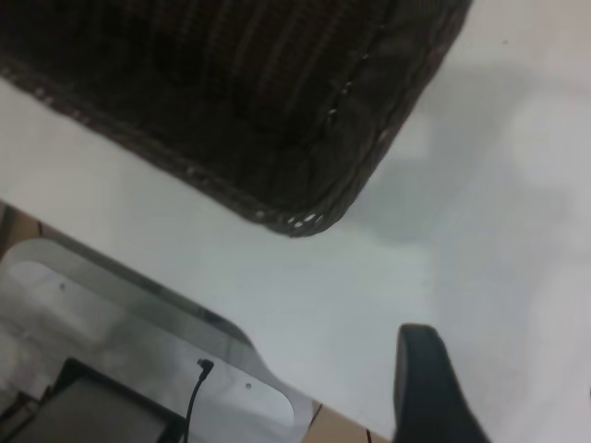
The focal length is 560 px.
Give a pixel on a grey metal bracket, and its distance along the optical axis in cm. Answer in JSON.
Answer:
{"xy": [138, 314], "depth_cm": 73.1}

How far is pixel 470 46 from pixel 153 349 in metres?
0.534

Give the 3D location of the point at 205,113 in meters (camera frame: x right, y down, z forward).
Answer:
(-0.057, -0.075, 0.375)

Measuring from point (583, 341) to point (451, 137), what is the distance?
18.0 centimetres

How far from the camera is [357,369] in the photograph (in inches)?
17.52

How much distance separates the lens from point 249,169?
1.140ft

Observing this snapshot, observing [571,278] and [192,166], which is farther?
[571,278]

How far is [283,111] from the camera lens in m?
0.394

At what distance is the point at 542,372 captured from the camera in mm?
425

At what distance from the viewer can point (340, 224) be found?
16.64 inches

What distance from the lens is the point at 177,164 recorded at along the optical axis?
0.326 meters

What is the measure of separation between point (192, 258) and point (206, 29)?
6.78 inches

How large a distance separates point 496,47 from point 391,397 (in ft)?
0.888

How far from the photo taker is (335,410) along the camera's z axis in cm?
45.6

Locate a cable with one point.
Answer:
(192, 401)

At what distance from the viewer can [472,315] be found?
0.424m

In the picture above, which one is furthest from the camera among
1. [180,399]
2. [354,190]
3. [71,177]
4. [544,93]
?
[180,399]

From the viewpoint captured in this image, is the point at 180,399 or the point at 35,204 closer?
the point at 35,204

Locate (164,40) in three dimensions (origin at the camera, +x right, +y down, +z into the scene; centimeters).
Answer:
(-8.8, -13.1, 39.6)
